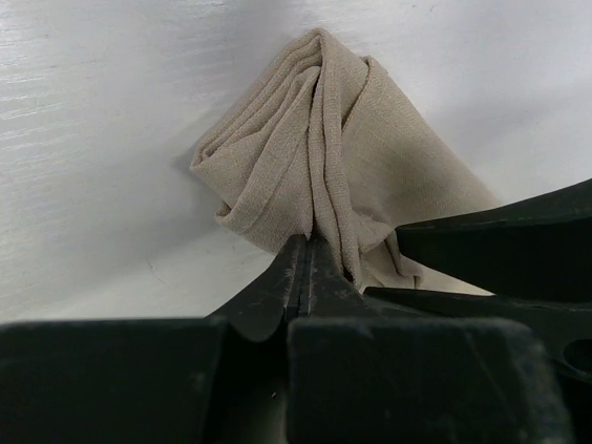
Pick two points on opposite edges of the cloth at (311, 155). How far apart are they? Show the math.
Real size ≈ 8.0 cm
Edges: (247, 92), (395, 237)
Apparent size = √((395 − 247)² + (237 − 92)²) = 207 px
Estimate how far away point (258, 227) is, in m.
0.143
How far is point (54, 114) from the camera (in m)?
0.124
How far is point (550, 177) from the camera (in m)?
0.259
